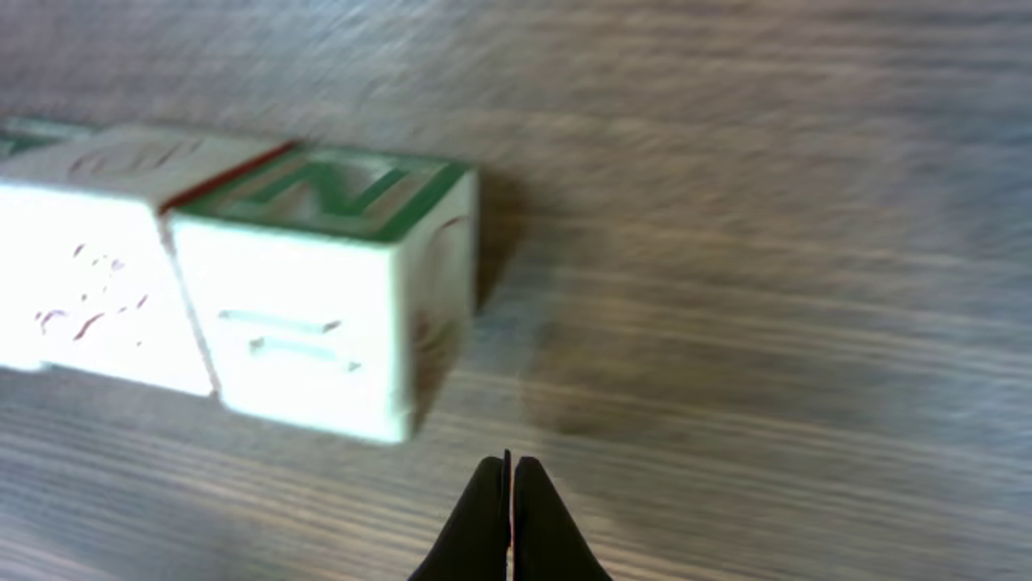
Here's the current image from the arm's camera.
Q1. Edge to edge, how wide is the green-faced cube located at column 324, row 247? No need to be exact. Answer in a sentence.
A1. For the green-faced cube located at column 324, row 247, the width is 4 cm.

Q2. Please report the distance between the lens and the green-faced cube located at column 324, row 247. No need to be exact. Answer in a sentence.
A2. The green-faced cube located at column 324, row 247 appears at a camera distance of 6 cm.

